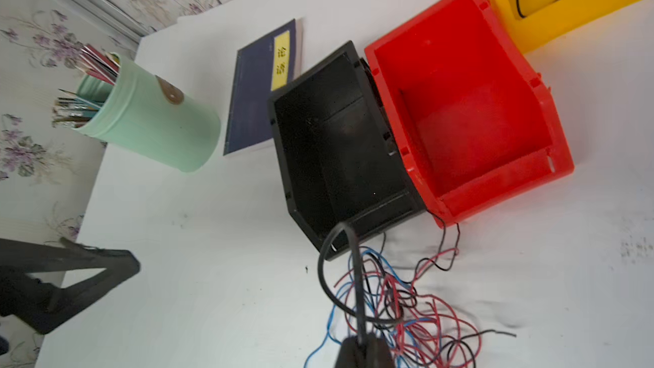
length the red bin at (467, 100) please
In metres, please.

The object referred to as the red bin at (467, 100) is roughly 0.182 m long.

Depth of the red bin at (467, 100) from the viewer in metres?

The red bin at (467, 100) has a depth from the camera of 0.365 m.

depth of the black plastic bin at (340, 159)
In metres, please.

The black plastic bin at (340, 159) lies at roughly 0.414 m from the camera.

